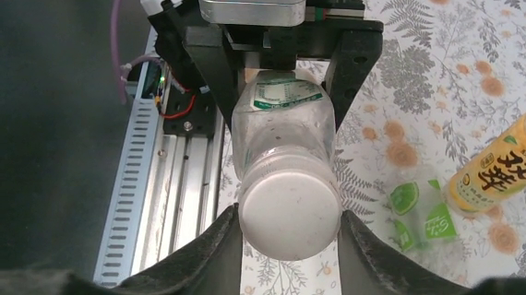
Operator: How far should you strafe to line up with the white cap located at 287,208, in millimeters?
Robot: left: 2 mm
